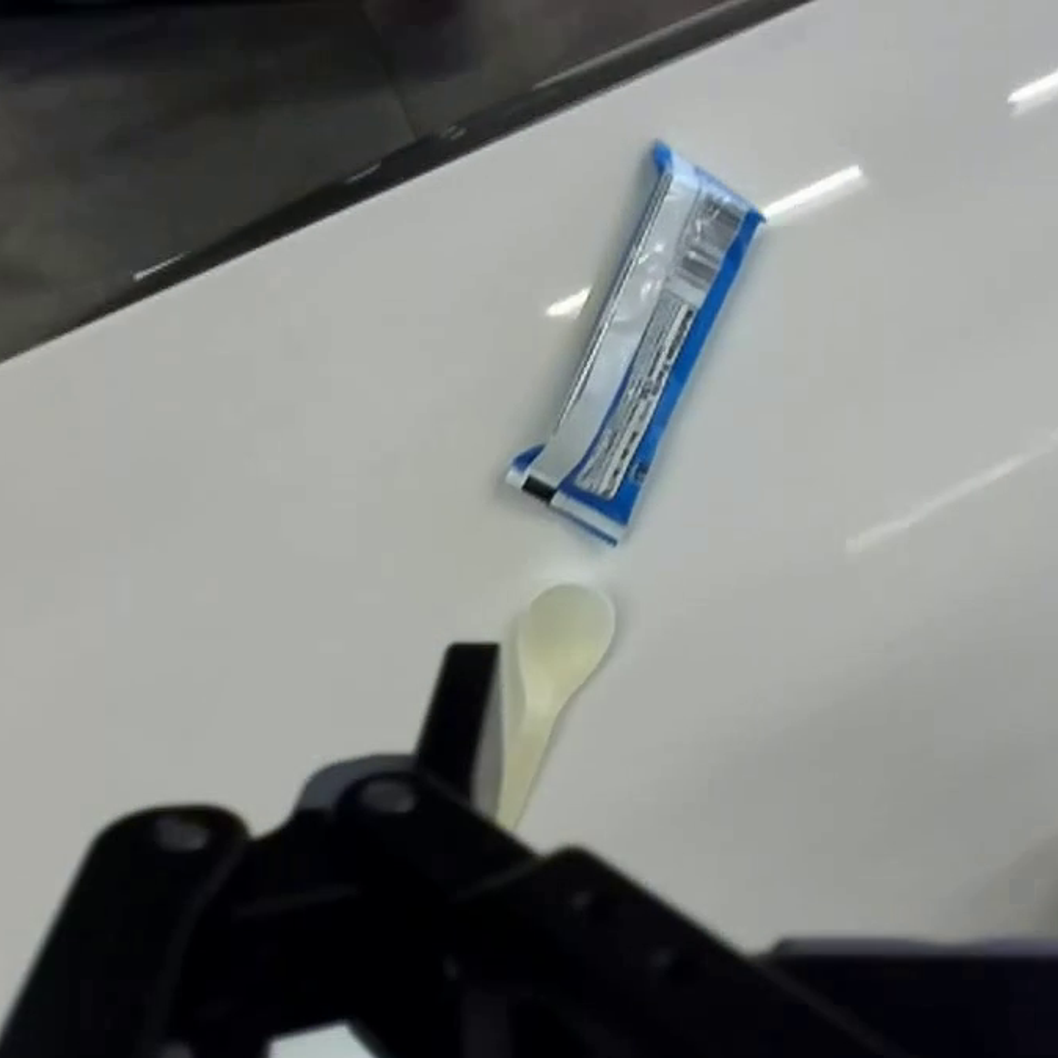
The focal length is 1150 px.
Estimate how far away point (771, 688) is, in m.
0.484
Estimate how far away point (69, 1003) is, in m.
0.087
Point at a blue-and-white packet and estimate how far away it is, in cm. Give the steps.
Position in the image: (586, 468)
Edge pixels: (561, 512), (712, 177)
Span in the image = sqrt((712 - 561)^2 + (512 - 177)^2) = 367 px
Real span ≈ 13.1 cm
Depth = focal length * real span / span in the image = 1150 * 13.1 / 367 = 41.0 cm
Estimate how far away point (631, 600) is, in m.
0.457
